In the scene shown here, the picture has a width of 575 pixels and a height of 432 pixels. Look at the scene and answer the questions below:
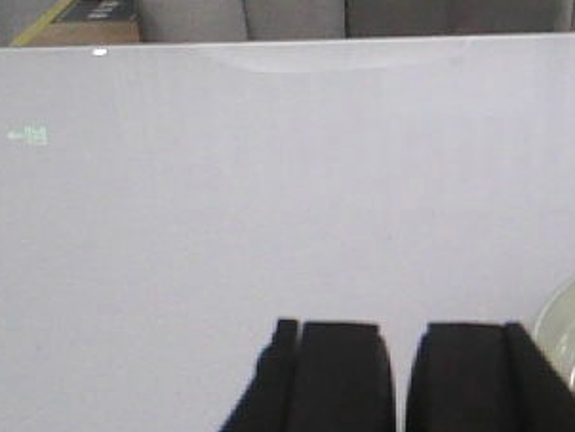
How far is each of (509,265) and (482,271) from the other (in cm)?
1.6

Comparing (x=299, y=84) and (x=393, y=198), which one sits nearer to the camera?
(x=393, y=198)

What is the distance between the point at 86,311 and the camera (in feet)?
1.566

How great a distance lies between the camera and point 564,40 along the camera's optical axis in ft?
2.690

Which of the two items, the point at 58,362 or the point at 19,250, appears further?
the point at 19,250

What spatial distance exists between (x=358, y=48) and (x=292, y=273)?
388 millimetres

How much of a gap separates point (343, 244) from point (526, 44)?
387mm

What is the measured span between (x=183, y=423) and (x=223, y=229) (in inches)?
6.59

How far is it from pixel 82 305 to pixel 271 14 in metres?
0.685

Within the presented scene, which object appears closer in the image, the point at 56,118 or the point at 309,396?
the point at 309,396

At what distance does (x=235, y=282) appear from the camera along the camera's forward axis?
0.490 m

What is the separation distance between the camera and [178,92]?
2.457 feet

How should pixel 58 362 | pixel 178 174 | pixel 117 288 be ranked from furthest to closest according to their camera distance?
pixel 178 174
pixel 117 288
pixel 58 362

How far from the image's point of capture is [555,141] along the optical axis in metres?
0.622

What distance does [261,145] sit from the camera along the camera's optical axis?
649mm

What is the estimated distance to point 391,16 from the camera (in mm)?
1116

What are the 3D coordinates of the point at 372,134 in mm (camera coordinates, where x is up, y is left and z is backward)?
(58, -59, -655)

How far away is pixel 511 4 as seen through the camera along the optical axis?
103.8 centimetres

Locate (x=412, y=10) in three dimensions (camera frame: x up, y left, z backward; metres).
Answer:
(0.248, -0.149, -1.105)

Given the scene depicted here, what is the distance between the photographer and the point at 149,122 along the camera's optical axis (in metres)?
0.695

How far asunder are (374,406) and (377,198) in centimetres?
47.2

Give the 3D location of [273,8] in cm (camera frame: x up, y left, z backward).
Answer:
(24.5, 1.7, -110.1)

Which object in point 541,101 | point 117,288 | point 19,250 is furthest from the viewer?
point 541,101
